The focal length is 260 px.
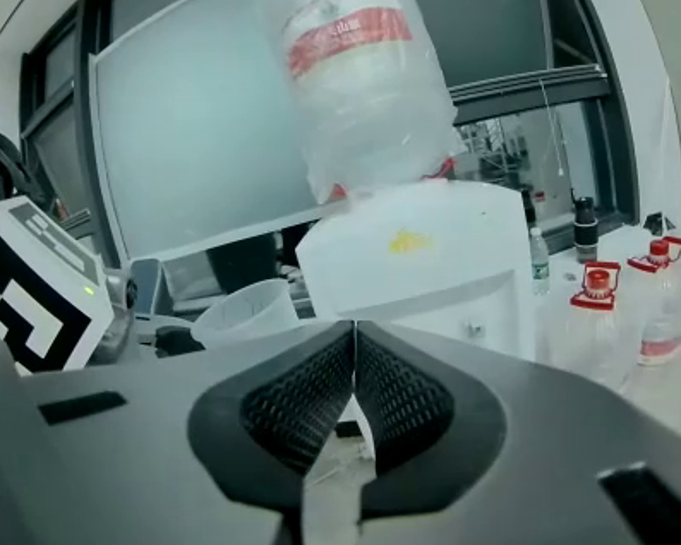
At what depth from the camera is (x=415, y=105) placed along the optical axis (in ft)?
0.938

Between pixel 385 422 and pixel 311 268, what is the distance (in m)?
0.255

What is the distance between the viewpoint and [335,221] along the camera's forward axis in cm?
37.6

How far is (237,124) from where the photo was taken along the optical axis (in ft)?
3.042

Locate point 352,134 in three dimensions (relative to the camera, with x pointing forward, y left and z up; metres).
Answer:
(0.307, -0.014, 0.180)

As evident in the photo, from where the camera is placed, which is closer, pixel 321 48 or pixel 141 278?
pixel 321 48

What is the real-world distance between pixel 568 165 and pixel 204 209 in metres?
1.956

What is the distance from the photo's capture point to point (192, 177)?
1053 mm

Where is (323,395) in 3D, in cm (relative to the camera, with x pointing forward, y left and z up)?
(10.1, 0.7, -4.7)

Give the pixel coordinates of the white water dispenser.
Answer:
(436,263)

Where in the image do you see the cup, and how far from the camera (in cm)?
[247,307], 20.6 cm

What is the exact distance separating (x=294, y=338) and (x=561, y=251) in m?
1.233

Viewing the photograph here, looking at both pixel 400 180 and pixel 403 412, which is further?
pixel 400 180

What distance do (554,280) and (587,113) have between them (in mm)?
877

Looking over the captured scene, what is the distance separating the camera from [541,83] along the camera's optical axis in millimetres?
638

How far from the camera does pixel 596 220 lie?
26.51 inches

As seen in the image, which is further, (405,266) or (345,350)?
(405,266)

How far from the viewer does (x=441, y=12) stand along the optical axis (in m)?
0.692

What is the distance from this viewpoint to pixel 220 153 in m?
0.990
